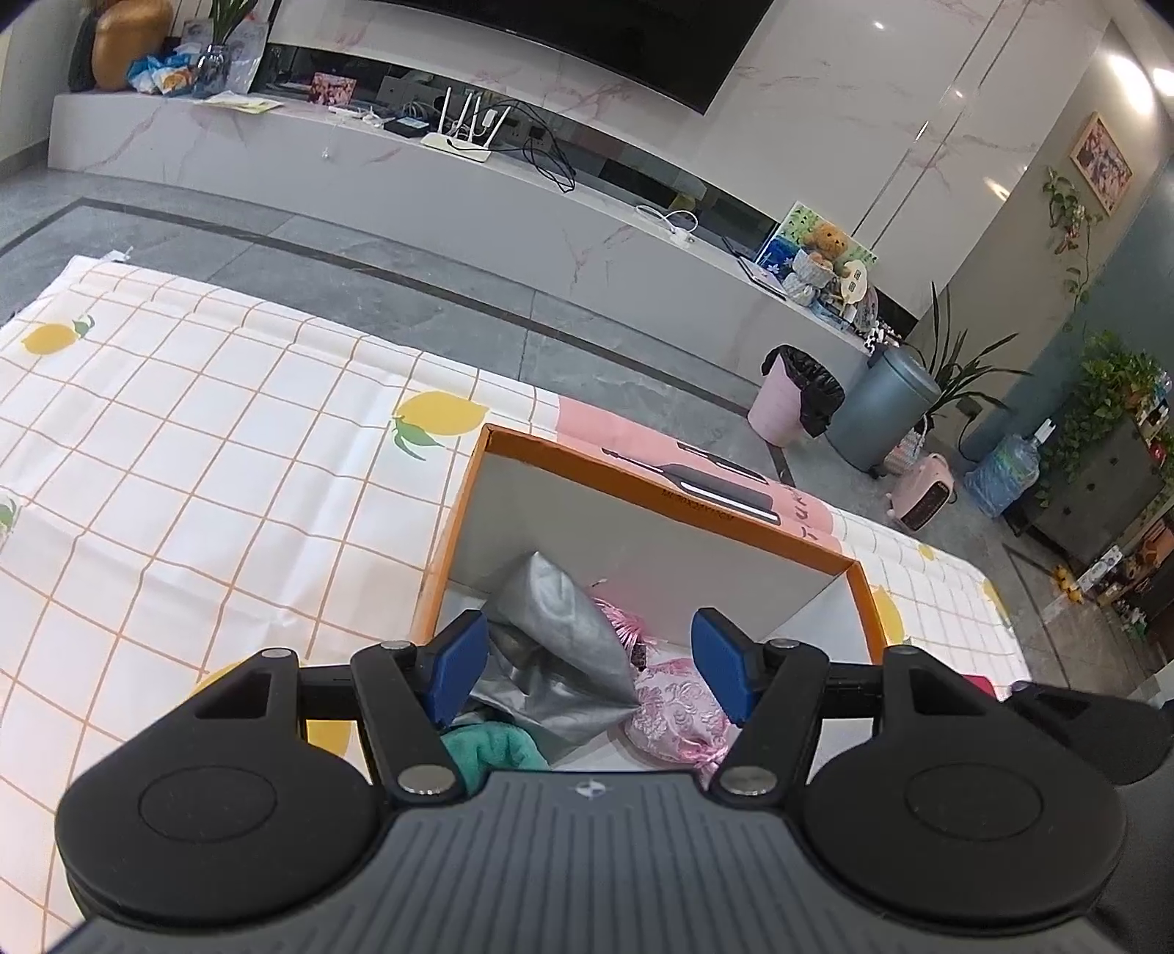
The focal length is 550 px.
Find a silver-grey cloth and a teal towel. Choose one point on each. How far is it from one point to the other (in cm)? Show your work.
Silver-grey cloth: pixel (556, 671), depth ≈ 25.6 cm
Teal towel: pixel (483, 746), depth ≈ 21.0 cm
Gap in the image plane ≈ 3.6 cm
Depth gap = 25.6 - 21.0 = 4.6 cm
Distance = √(gap in the image plane² + depth gap²) = √(3.6² + 4.6²) = 5.8 cm
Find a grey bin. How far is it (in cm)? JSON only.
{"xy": [894, 392], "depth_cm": 152.5}
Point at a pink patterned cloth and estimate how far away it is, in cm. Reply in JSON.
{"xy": [679, 723], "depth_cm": 26.0}
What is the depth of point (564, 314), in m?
1.486
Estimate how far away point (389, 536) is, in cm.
29.1
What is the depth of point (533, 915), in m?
0.041
